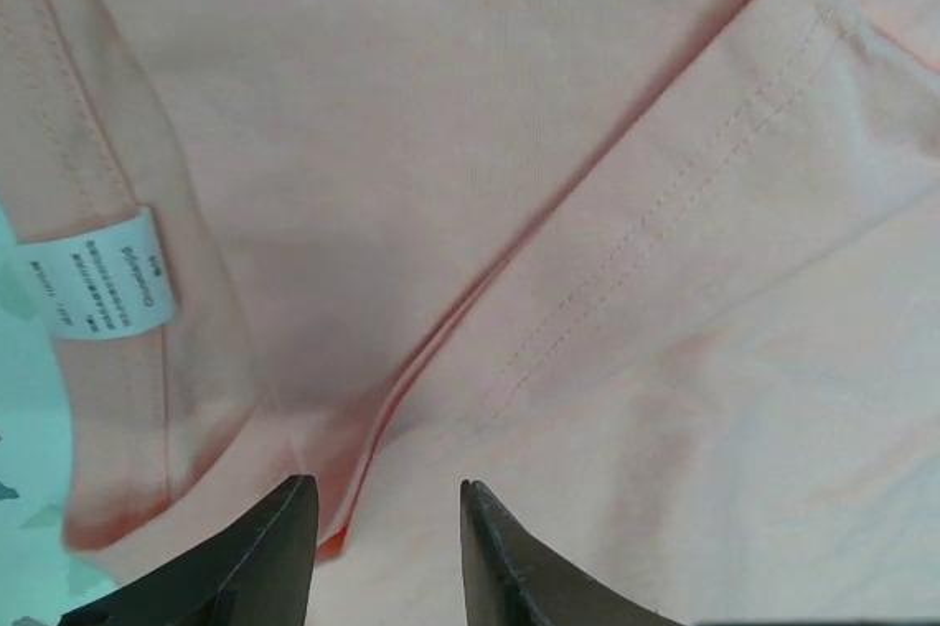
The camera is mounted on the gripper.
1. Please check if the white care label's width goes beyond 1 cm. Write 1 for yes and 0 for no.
1
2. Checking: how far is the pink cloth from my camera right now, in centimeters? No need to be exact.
16 cm
